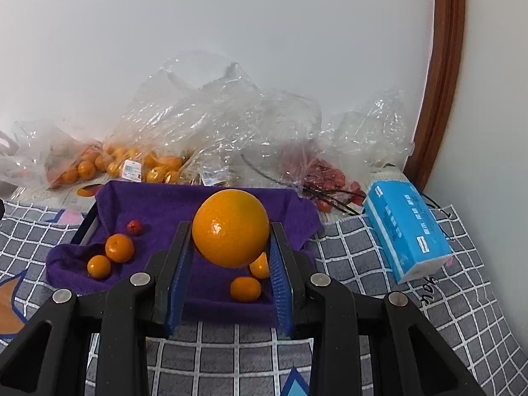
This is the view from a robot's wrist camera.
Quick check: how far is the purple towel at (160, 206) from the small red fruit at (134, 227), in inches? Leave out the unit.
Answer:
2.7
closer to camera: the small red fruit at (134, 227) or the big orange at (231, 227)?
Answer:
big orange
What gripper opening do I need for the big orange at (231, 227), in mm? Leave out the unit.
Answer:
32
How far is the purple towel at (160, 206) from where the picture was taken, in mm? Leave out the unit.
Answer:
424
